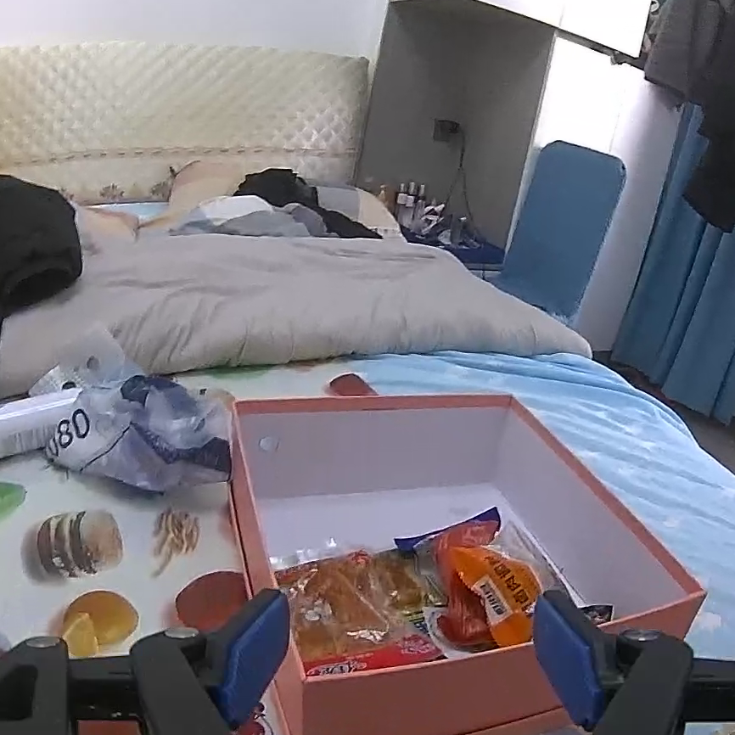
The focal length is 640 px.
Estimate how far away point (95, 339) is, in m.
0.709
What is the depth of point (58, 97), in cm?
145.9
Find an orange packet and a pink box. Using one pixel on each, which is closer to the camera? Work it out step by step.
Orange packet: pixel (506, 583), depth ≈ 46.9 cm
Pink box: pixel (355, 472), depth ≈ 66.9 cm
Depths: 46.9 < 66.9
Closer: orange packet
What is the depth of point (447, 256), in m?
1.377
